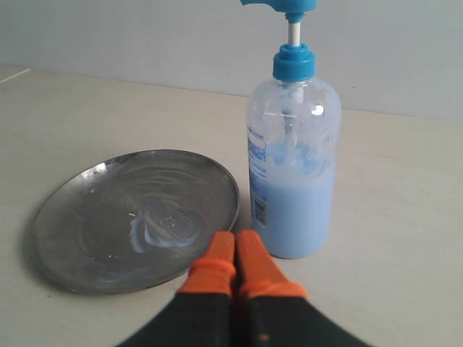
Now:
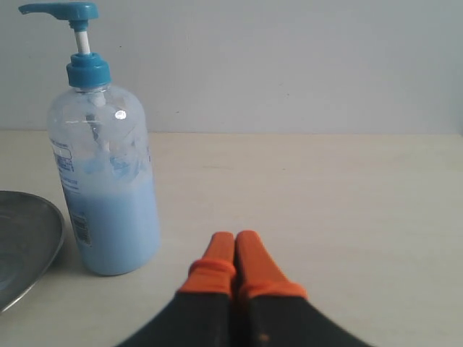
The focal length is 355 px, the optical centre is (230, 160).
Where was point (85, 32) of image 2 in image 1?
[299, 24]
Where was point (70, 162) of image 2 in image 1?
[263, 152]
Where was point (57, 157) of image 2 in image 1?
[251, 144]
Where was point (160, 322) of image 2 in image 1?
on the gripper
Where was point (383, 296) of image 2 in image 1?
out of view
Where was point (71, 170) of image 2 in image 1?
[262, 159]
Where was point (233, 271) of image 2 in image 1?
on the gripper
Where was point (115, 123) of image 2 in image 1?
[311, 119]
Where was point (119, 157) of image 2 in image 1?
[309, 153]
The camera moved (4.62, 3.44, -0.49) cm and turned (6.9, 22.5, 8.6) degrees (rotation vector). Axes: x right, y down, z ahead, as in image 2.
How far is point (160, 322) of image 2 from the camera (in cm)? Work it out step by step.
In image 1: it moves with the camera, so can't triangulate
Estimated depth: about 6.9 cm
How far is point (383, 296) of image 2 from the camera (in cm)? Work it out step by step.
In image 1: out of view, so can't triangulate
Estimated depth: about 35.5 cm
